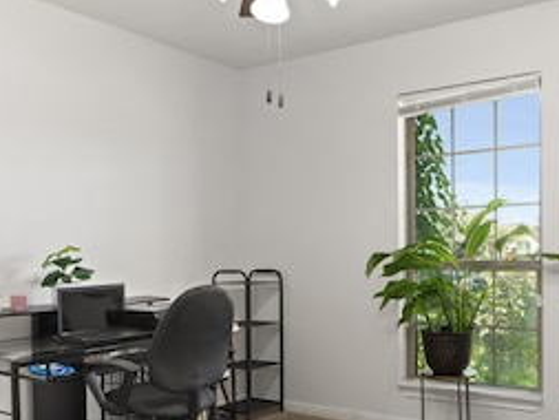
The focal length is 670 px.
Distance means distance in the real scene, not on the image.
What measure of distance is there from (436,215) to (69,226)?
227 cm

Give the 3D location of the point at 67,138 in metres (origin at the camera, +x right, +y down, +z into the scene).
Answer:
(-1.20, -0.39, 4.03)

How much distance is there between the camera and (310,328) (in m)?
4.76

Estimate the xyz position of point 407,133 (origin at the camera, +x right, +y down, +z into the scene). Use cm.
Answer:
(87, -49, 444)

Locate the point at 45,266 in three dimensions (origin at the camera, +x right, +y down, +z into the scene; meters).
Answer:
(-1.25, 0.32, 3.75)

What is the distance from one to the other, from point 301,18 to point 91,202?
1.67 meters

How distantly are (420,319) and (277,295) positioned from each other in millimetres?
1175

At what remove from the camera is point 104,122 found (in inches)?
168

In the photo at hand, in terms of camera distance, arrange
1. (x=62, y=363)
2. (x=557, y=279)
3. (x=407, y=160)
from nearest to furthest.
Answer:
(x=62, y=363)
(x=557, y=279)
(x=407, y=160)

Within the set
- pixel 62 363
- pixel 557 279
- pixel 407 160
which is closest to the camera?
pixel 62 363

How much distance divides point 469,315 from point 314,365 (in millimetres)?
1406

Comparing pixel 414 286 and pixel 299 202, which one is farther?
pixel 299 202

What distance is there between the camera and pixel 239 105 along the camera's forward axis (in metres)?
5.26

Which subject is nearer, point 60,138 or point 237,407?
point 60,138

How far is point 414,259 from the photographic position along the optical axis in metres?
3.75

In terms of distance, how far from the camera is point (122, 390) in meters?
3.15

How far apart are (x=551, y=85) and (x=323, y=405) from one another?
2620 mm

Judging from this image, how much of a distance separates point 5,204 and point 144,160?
1013 millimetres

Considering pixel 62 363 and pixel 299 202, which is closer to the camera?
pixel 62 363

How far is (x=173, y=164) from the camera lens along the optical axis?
469cm

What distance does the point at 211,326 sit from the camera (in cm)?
310

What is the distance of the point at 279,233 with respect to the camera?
4976mm

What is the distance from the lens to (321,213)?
4.73 m
